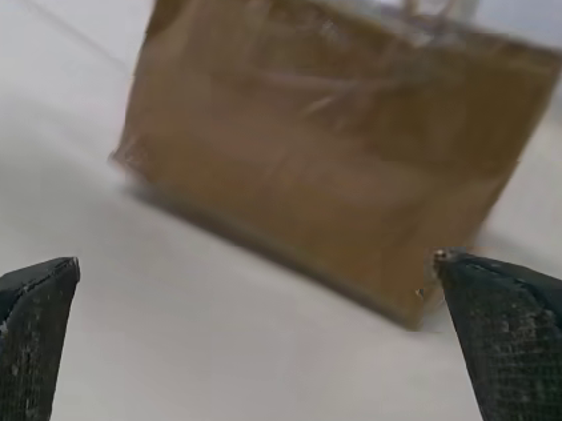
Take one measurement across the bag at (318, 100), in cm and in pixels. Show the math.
Actual size: about 20.9 cm
Edge pixels: (152, 13), (497, 195)
Size in pixels = sqrt((497 - 152)^2 + (195 - 13)^2) = 390 px
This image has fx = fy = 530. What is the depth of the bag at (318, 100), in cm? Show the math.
Depth = focal length * actual size / size in pixels = 530 * 20.9 / 390 = 28.4 cm
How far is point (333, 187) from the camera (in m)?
0.274
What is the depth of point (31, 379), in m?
0.077
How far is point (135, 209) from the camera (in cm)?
32.9
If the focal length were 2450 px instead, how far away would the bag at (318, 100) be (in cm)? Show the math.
Depth = focal length * actual size / size in pixels = 2450 * 20.9 / 390 = 131.3 cm
